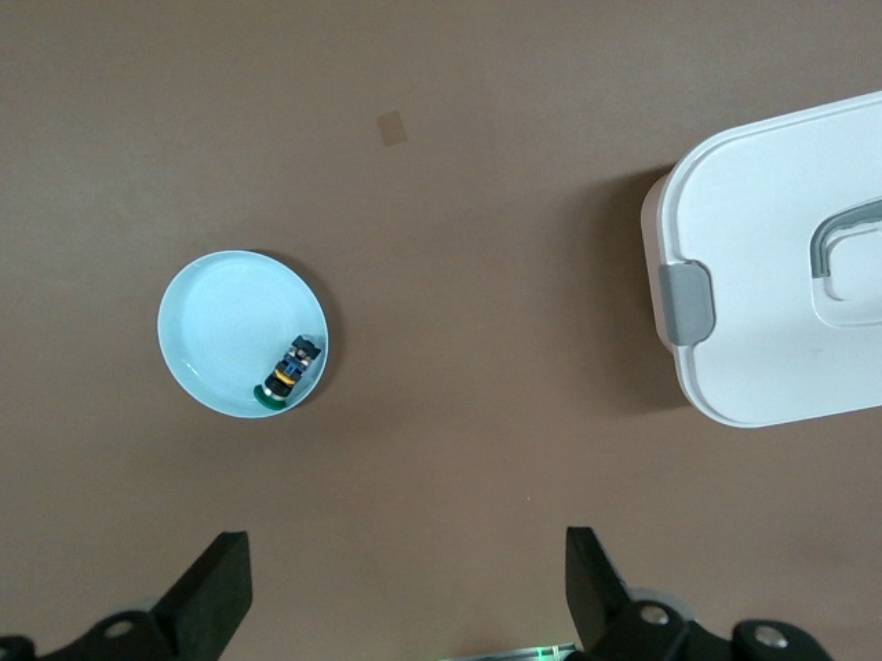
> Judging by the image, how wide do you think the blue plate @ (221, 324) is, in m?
Something like 0.185 m.
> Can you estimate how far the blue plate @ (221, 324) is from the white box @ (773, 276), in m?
Somewhere around 0.530 m.
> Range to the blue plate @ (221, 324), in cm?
Approximately 58.6 cm.
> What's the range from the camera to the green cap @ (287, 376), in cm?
55.7 cm.
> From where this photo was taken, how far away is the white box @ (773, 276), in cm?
Its depth is about 40.2 cm.
